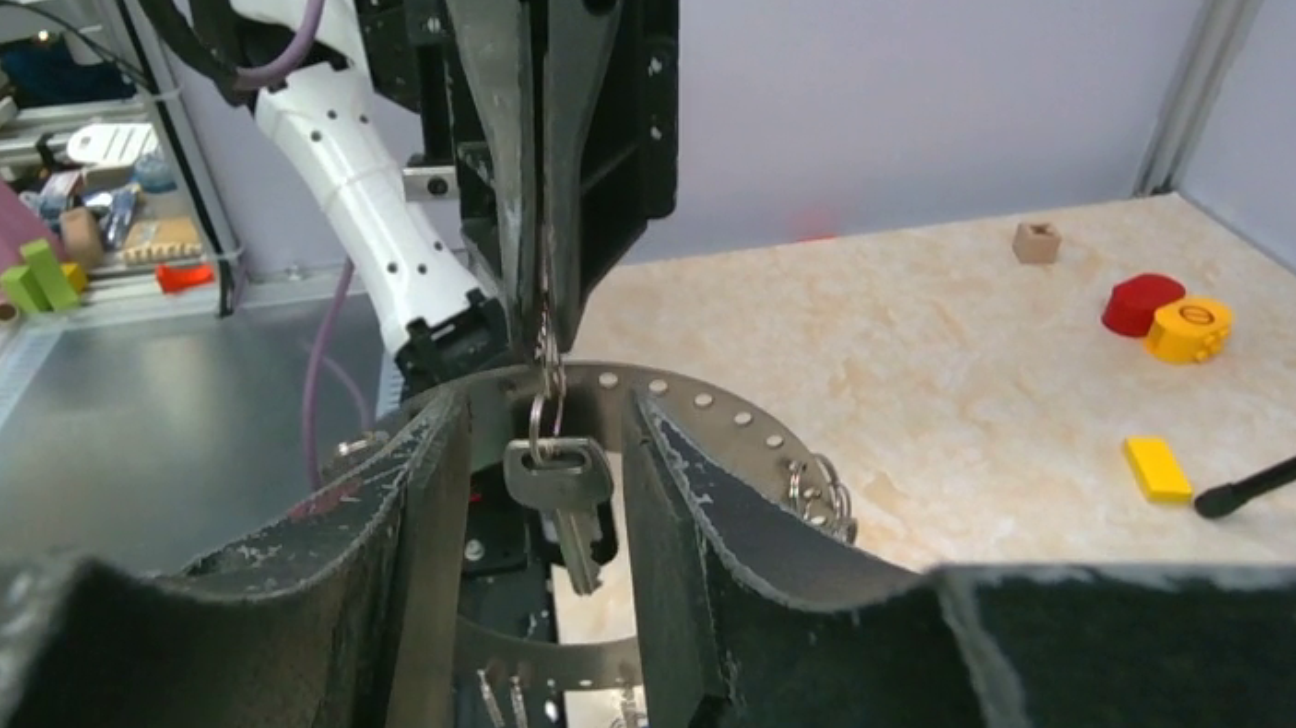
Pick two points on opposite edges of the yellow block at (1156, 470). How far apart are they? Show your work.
Actual span ≈ 5.0 cm
Edges: (1138, 437), (1173, 501)
Span in the image = √((1173 − 1138)² + (501 − 437)²) = 73 px
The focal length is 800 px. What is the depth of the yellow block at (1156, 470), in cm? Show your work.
Distance = focal length × actual span / span in the image = 800 × 5.0 / 73 = 54.8 cm
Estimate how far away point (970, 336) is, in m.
0.693
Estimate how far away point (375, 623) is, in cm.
6.9
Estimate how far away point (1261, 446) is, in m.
0.572
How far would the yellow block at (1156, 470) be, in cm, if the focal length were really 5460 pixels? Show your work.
Distance = focal length × actual span / span in the image = 5460 × 5.0 / 73 = 374.0 cm
